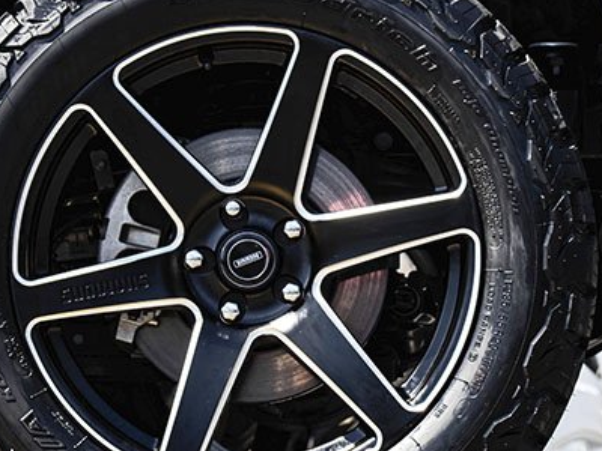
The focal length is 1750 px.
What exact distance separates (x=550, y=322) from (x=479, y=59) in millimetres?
436

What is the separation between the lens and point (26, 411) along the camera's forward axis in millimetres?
2741

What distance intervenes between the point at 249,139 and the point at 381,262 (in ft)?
0.98

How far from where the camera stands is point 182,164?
2800 millimetres

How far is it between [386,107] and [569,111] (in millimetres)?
456

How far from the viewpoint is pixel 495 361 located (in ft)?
9.08

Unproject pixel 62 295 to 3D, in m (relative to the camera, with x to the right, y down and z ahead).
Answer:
(-0.38, 0.11, 2.80)

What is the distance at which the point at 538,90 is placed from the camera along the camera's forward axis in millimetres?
2839

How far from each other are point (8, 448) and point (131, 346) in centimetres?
28

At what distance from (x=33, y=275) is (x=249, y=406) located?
0.43 metres

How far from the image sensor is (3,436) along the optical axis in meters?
2.73

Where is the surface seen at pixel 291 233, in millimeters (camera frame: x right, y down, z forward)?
(-16, 13, 2786)

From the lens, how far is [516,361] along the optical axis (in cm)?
276

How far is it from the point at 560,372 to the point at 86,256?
0.89 meters

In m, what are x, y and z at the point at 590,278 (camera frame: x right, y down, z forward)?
(0.46, 0.09, 2.80)

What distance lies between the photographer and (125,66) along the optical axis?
2.83 metres

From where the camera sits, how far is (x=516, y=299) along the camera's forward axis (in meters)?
2.77

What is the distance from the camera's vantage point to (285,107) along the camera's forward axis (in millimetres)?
2832
